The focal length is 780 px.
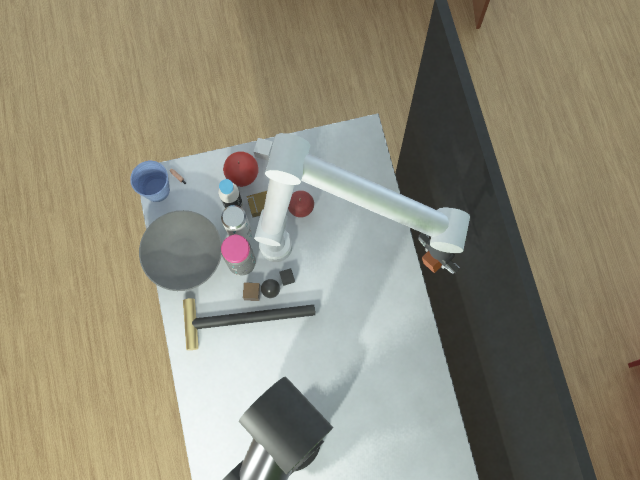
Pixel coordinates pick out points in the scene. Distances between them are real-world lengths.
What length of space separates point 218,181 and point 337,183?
2.161 feet

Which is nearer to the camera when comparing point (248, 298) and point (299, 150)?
point (299, 150)

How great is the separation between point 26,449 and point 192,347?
0.995m

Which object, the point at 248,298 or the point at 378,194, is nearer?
the point at 378,194

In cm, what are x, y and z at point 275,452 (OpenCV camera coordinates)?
(-6.6, 31.3, 114.9)

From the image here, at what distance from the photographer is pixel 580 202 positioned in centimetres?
252.9

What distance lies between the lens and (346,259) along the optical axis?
175.3 cm

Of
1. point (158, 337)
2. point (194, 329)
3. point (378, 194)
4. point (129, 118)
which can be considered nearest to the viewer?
point (378, 194)

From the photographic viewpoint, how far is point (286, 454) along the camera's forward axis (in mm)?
1138

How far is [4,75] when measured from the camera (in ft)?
8.791

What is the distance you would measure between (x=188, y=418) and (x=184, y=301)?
0.251 m

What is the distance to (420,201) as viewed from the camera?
6.660 ft

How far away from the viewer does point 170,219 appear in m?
1.749

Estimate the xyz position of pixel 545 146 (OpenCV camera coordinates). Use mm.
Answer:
(746, -309, 2581)

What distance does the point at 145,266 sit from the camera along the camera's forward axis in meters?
1.715

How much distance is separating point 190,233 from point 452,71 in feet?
2.301

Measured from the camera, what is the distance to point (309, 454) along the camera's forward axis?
1508 millimetres
